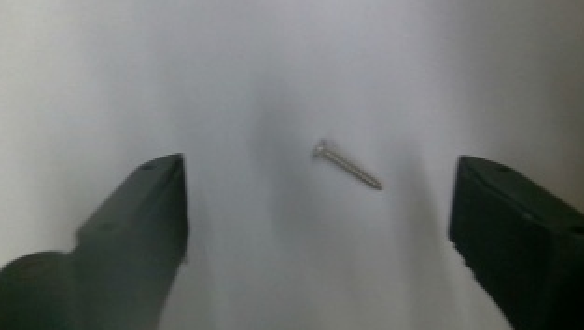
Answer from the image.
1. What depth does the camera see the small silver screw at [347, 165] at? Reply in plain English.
Approximately 0.131 meters.
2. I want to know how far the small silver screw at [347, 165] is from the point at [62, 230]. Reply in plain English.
About 0.098 meters.
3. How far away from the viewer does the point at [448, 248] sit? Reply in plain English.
Roughly 0.134 meters from the viewpoint.
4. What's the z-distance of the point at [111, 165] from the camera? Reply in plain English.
Around 0.132 meters.
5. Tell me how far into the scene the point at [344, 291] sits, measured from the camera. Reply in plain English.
It's 0.137 meters away.
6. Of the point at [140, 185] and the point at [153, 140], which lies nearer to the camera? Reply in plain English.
Closer: the point at [140, 185]
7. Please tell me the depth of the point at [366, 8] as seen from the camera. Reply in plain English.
Roughly 0.124 meters.
